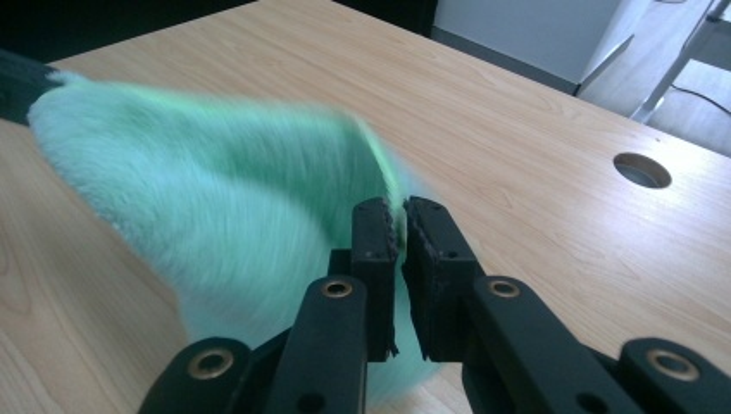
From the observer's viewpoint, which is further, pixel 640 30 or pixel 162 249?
pixel 640 30

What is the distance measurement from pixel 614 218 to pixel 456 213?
132 millimetres

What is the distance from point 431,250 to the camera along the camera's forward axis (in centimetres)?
7.9

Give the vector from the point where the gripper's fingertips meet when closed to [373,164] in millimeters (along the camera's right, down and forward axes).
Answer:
(-6, -20, 7)

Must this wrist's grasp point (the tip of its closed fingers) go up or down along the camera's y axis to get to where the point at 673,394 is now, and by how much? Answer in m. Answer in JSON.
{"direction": "down", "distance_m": 0.018}

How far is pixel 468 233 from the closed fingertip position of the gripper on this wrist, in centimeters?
18.6

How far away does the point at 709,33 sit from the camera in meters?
1.38

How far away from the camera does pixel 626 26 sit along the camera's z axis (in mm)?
1738

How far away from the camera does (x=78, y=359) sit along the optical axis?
0.21 m

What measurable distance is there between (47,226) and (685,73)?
2416mm

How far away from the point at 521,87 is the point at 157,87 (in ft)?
1.33

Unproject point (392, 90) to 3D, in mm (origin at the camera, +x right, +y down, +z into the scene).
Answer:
(30, -128, 415)

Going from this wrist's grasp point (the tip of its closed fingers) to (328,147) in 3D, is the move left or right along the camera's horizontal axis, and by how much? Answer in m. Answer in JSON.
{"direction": "left", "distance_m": 0.021}

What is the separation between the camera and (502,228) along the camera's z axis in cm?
29.0

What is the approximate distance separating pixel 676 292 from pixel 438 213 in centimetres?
26.7

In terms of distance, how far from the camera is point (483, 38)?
1.67m

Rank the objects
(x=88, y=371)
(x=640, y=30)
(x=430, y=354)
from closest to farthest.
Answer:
1. (x=430, y=354)
2. (x=88, y=371)
3. (x=640, y=30)

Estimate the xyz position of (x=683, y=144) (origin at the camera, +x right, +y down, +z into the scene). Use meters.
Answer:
(0.328, -0.064, 0.383)

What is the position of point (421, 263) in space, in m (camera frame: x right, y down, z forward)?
(0.012, 0.012, 0.082)

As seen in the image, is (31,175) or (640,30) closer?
(31,175)

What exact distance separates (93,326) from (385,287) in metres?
0.23

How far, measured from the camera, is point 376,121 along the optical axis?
373 millimetres

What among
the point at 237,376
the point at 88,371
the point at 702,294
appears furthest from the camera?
the point at 702,294

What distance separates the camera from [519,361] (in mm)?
52

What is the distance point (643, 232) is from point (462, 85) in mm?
237

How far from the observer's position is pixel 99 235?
0.861 ft

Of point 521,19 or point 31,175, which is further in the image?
point 521,19
